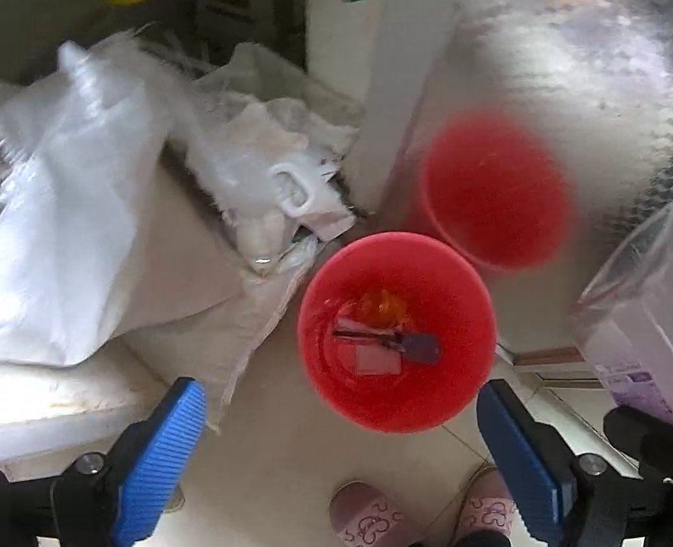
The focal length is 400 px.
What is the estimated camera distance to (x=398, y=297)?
0.587m

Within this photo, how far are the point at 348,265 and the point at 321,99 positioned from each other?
0.612 ft

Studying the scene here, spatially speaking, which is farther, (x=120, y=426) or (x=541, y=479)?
(x=120, y=426)

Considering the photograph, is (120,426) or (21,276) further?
(120,426)

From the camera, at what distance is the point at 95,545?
0.156 ft

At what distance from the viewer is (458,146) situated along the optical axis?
29.0 centimetres

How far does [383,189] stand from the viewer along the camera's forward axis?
0.410 meters

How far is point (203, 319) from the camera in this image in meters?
0.483

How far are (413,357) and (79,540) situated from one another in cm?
55.5

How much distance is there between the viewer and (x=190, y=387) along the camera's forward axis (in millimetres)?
105

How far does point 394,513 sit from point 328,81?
2.000 ft

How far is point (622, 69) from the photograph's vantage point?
14.2cm

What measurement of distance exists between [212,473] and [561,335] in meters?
0.574

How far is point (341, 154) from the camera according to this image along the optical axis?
413 mm

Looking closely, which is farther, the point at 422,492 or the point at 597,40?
the point at 422,492

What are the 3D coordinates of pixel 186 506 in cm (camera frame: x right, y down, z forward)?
(-26.2, 40.7, 57.6)

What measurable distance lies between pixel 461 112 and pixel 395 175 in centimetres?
13.3

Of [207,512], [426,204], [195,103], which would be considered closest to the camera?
[195,103]

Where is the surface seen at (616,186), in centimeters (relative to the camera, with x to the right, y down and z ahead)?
(18.3, -5.6, 21.0)

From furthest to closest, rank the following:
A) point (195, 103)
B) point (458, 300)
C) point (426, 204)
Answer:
1. point (458, 300)
2. point (426, 204)
3. point (195, 103)

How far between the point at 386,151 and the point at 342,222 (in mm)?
175

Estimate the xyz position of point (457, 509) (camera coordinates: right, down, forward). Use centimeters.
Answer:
(21.4, 41.7, 59.3)

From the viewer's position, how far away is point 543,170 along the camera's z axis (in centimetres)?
24.9
